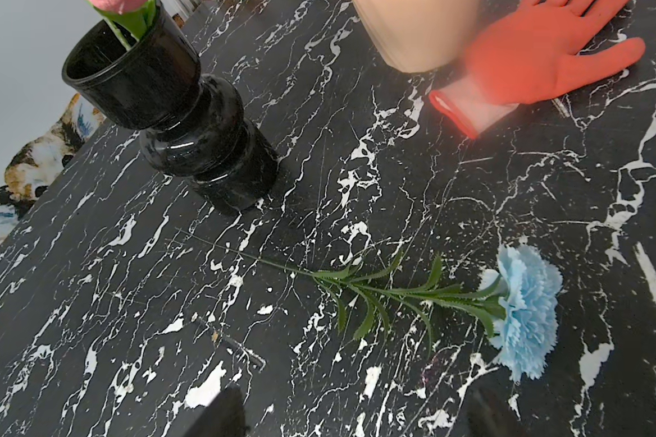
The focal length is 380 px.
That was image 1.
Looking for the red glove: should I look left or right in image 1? right
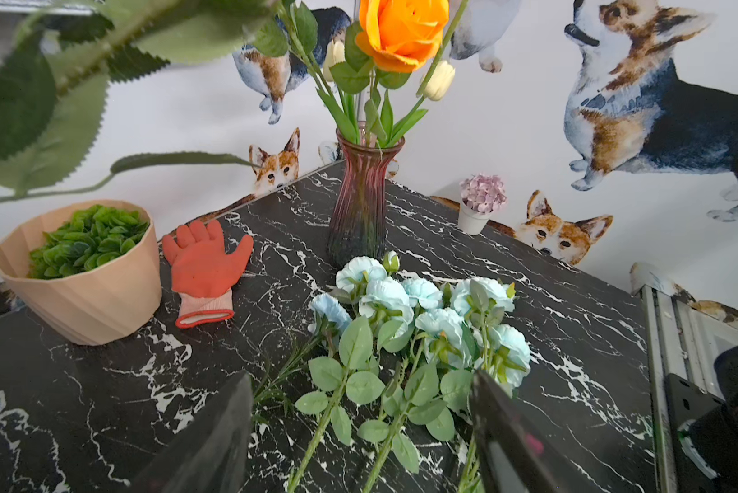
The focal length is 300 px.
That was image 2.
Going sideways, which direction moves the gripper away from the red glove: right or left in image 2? right
